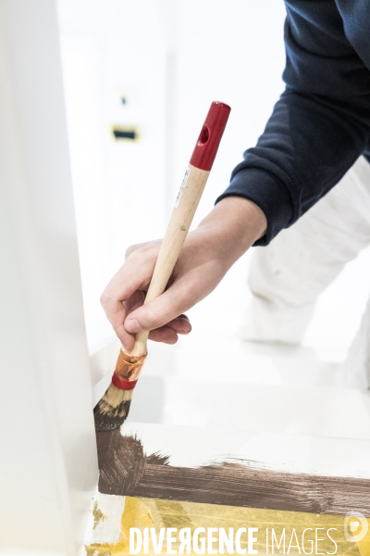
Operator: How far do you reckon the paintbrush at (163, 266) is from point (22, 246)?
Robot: 17.0 cm
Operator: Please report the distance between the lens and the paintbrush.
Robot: 51.3 cm
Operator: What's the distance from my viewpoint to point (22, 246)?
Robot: 36.0 cm
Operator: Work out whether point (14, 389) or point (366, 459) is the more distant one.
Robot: point (366, 459)
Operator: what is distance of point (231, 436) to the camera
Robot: 54.5 cm
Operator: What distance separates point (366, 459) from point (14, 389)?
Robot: 30.3 cm
